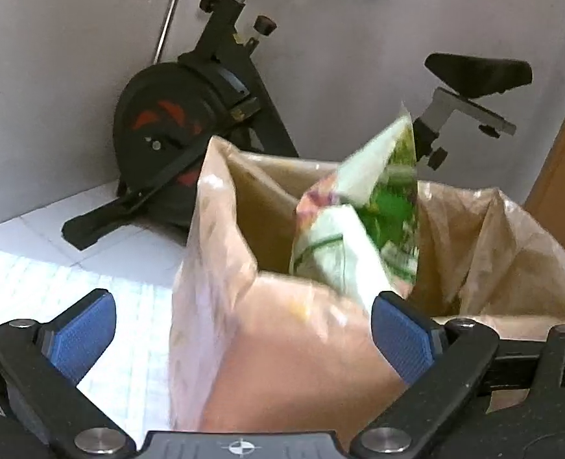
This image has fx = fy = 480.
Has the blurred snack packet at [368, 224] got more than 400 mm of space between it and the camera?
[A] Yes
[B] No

B

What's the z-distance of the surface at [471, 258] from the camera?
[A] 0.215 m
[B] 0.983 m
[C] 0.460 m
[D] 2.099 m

C

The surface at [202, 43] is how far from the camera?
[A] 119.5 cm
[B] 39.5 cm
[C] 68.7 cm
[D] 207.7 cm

A

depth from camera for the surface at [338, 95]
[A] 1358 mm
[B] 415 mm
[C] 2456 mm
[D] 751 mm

A

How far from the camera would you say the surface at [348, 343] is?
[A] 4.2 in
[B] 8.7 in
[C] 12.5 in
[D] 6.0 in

B

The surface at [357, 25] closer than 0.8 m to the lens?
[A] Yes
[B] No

B

